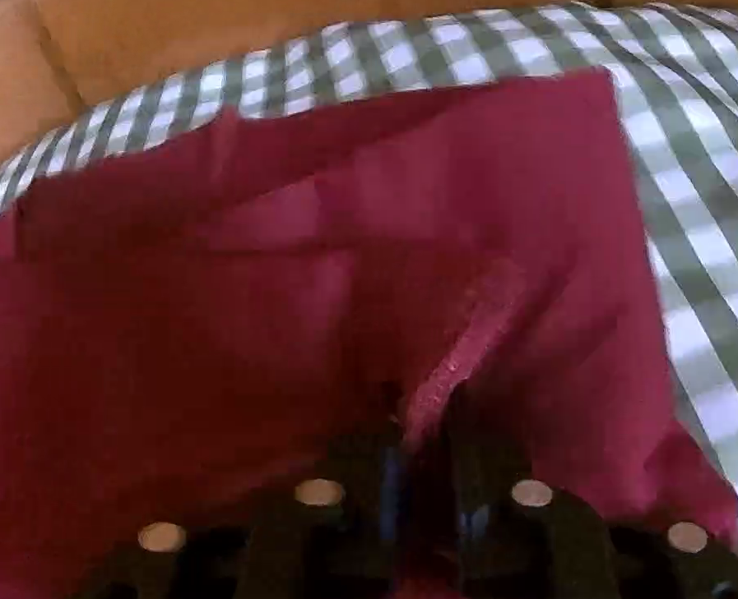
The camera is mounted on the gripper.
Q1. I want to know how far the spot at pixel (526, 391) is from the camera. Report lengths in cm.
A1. 11.7

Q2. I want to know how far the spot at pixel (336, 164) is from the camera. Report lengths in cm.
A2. 17.7

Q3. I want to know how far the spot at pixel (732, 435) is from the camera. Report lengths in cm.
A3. 11.4

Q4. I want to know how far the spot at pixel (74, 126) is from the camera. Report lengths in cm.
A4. 32.1

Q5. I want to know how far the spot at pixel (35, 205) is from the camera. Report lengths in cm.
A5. 25.2

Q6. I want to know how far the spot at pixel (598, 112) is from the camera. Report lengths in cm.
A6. 16.4

